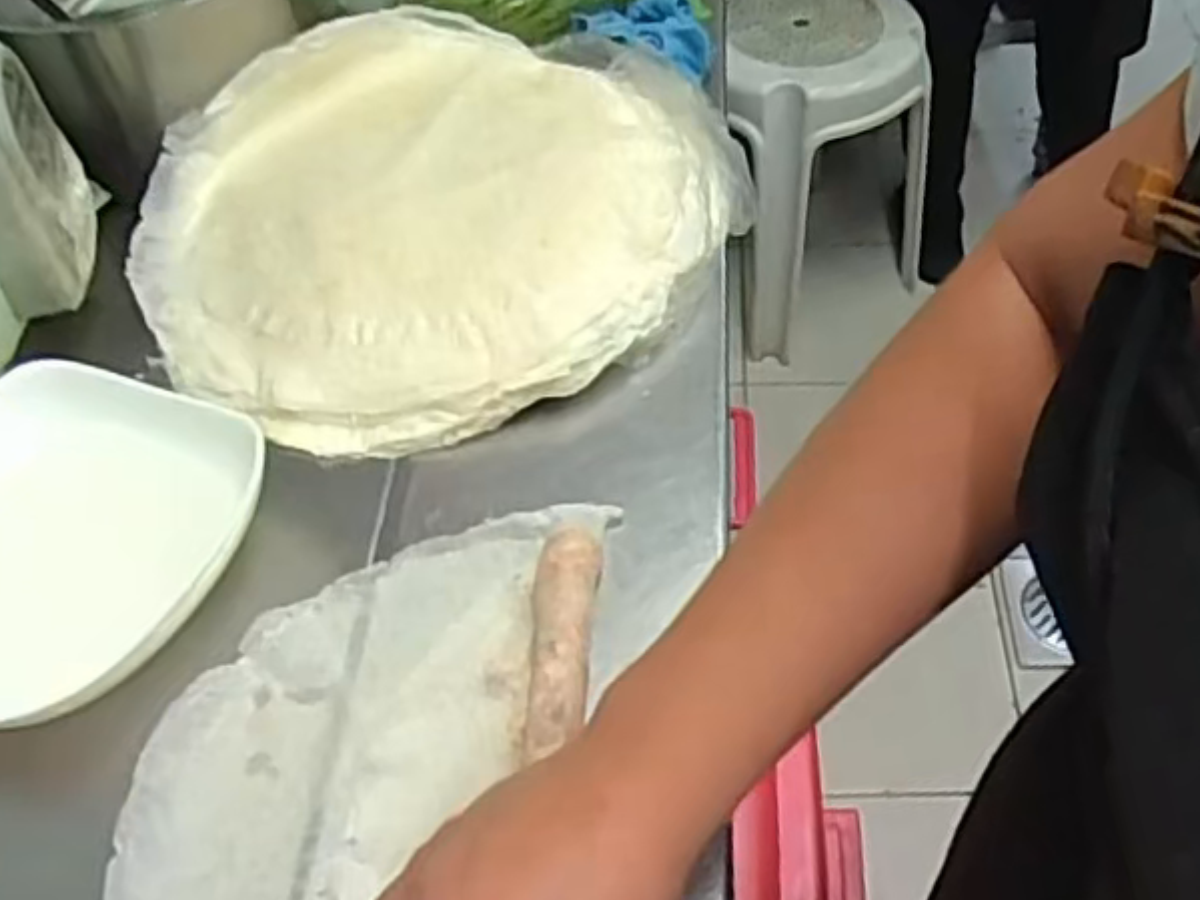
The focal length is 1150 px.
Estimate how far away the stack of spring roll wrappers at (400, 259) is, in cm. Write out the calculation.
Endpoints: (132, 231), (740, 231)
Real size ~ 31.2 cm
Size in pixels = 740 - 132 = 608 px
Distance = focal length * real size / size in pixels = 1150 * 31.2 / 608 = 59.0 cm
